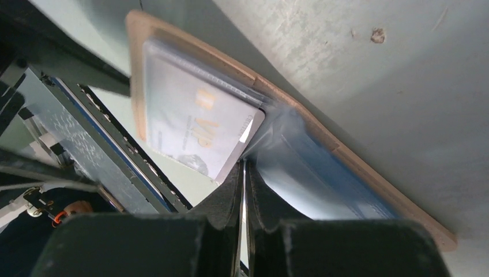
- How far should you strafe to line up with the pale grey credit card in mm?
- Left: 21 millimetres
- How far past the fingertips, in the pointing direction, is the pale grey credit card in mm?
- About 7 millimetres
